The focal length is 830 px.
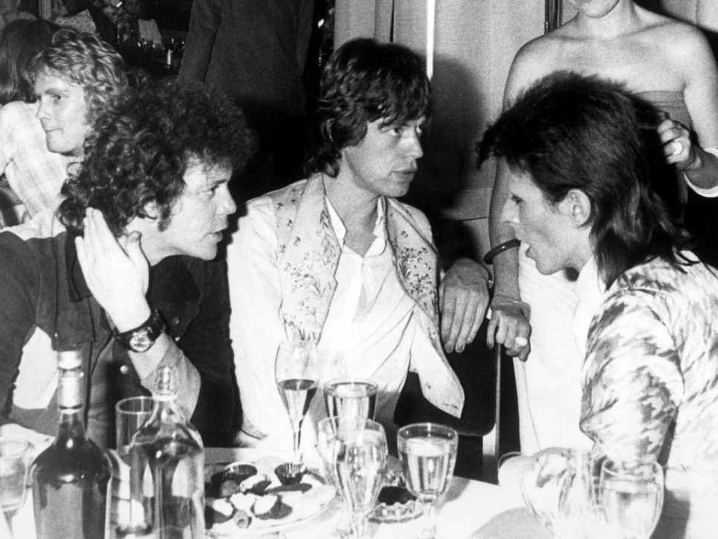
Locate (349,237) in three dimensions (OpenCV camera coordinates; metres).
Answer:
(-0.02, -0.08, 2.01)

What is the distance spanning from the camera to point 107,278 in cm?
144

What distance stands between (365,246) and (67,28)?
103cm

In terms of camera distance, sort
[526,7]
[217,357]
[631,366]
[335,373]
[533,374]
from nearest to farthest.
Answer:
[631,366], [335,373], [217,357], [533,374], [526,7]

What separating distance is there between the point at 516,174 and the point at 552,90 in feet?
0.54

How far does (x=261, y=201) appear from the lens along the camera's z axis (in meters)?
1.94

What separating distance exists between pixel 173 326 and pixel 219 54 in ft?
4.89

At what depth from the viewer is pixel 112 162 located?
153 cm

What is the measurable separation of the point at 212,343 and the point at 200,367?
61mm

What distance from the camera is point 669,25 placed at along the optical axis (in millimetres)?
2077

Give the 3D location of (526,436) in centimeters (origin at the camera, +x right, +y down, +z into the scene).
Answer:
(43, 43, 210)

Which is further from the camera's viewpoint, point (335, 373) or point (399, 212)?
point (399, 212)

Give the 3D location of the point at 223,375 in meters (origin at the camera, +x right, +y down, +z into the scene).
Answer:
(-0.27, 0.21, 1.65)

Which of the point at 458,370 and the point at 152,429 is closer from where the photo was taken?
the point at 152,429

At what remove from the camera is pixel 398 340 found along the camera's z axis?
6.53 feet

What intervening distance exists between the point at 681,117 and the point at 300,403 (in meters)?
1.36

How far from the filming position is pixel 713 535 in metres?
1.10

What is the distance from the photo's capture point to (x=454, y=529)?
39.8 inches

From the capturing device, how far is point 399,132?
6.64 feet

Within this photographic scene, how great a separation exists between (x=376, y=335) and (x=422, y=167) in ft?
5.73

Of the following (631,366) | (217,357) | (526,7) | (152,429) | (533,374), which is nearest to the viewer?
(152,429)

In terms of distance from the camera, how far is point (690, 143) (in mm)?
1793

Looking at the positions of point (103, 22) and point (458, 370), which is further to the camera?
point (103, 22)
